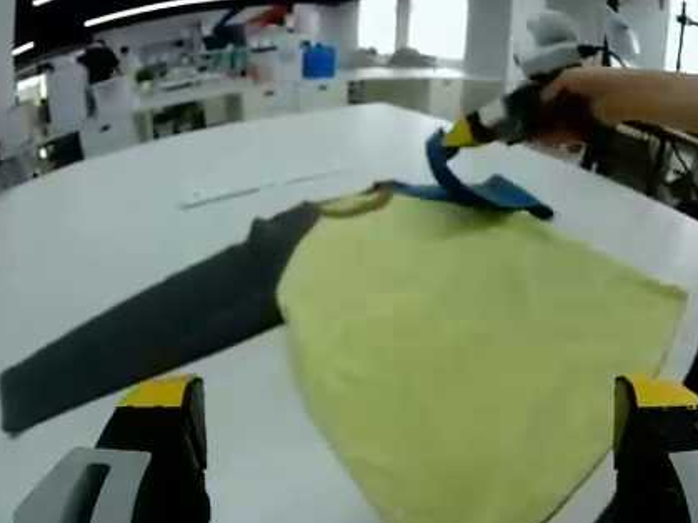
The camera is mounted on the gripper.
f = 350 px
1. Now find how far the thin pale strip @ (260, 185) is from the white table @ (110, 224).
Approx. 26.8 centimeters.
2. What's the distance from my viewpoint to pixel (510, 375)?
Approx. 22.6 centimeters.
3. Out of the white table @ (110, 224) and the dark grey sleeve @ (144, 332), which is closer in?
The dark grey sleeve.
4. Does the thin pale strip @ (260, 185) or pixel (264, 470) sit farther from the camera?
The thin pale strip @ (260, 185).
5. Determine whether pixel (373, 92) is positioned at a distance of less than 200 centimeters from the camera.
No.
